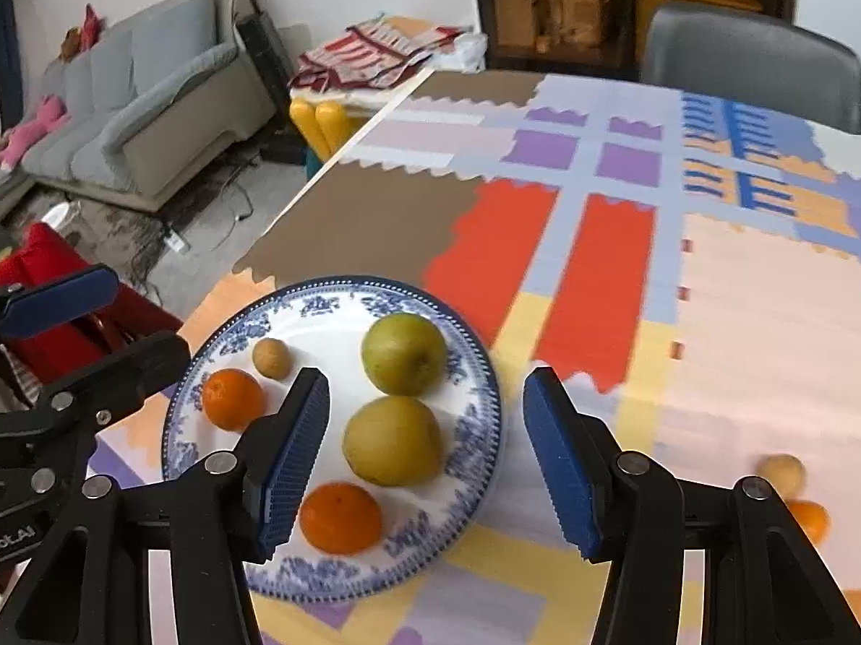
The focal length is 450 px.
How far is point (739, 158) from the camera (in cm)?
37.0
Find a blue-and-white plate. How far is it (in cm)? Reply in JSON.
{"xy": [320, 319], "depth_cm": 30.4}
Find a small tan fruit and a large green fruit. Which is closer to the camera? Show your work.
Small tan fruit: at (272, 358), depth ≈ 26.9 cm
Large green fruit: at (405, 352), depth ≈ 23.2 cm
Compare the depths: 23.2 < 26.9
Closer: large green fruit
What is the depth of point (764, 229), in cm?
29.9
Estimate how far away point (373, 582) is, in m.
0.172
